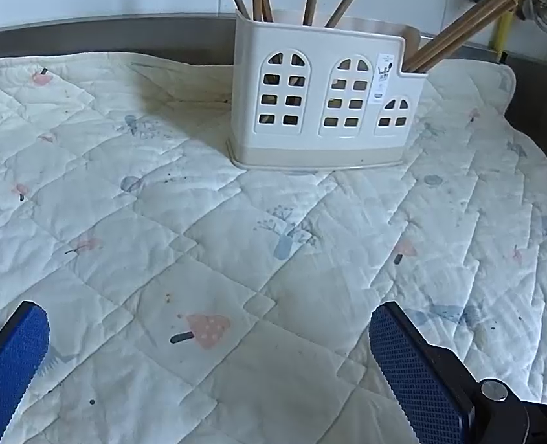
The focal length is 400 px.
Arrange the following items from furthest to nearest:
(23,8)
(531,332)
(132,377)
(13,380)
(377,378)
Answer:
(23,8) → (531,332) → (377,378) → (132,377) → (13,380)

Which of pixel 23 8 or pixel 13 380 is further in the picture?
pixel 23 8

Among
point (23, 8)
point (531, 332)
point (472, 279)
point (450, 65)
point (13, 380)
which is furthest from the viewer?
point (450, 65)

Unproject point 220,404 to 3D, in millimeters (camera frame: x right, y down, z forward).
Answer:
(-26, 102, 205)

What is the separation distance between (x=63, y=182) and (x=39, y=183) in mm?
24

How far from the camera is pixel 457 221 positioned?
1.193ft

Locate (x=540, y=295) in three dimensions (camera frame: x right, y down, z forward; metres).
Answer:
(0.244, 0.069, 0.297)

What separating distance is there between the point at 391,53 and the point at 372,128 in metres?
0.080

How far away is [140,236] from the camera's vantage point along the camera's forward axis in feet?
0.960

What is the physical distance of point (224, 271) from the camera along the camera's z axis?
0.918 feet

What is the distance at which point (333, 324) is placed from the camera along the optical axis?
259 mm

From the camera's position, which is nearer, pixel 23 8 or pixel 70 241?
pixel 70 241

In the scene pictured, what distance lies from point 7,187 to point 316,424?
0.326 metres

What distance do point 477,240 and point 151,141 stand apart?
1.125 feet

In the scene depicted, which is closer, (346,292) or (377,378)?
(377,378)

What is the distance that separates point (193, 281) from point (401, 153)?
0.928 ft

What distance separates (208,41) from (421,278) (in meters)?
0.351

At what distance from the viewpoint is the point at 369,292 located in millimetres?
283

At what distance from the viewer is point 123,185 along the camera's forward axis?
1.106ft

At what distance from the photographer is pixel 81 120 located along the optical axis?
414mm

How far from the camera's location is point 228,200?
1.120ft

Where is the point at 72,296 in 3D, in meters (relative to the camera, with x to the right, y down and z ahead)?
(-0.132, 0.052, 0.239)

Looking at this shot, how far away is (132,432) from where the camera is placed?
182mm
